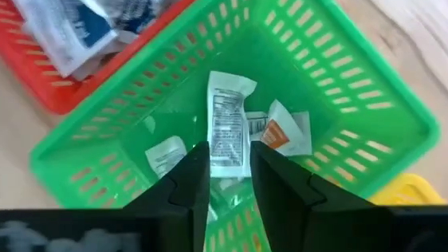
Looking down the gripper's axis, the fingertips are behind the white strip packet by 0.048 m.
